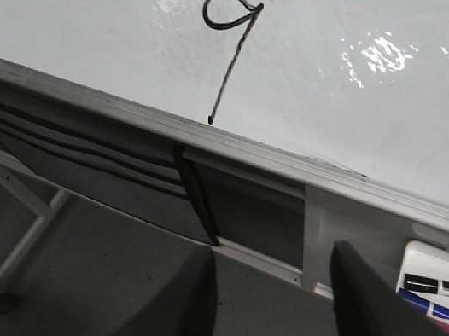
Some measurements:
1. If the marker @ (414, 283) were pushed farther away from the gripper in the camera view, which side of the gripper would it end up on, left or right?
Right
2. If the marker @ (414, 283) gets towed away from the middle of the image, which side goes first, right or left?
Right
